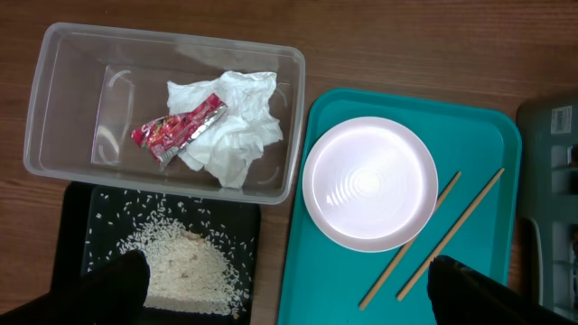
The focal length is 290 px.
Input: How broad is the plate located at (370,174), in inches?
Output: That'd be about 7.4 in.
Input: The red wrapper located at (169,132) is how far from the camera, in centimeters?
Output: Around 40.4 cm.
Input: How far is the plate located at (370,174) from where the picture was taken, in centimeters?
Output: 42.3 cm or so.
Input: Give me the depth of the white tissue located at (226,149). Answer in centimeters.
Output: Close to 41.2 cm.
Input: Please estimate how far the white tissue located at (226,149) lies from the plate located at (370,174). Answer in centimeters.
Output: Estimated: 20.9 cm.
